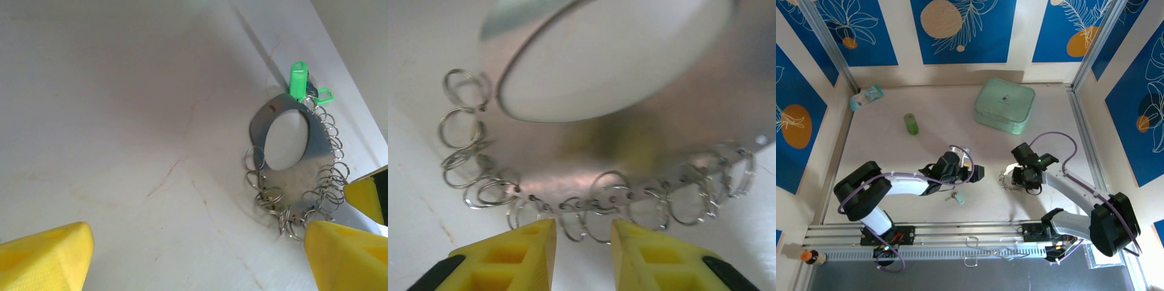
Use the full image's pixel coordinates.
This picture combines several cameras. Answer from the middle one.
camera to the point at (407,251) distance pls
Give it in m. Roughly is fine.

~0.17m.

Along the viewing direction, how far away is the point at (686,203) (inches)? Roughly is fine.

~5in.

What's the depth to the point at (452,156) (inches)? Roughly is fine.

~5in.

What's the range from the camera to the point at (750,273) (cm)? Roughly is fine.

~13cm.

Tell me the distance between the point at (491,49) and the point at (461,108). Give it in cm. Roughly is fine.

~4cm.

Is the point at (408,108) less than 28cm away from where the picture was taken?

Yes.

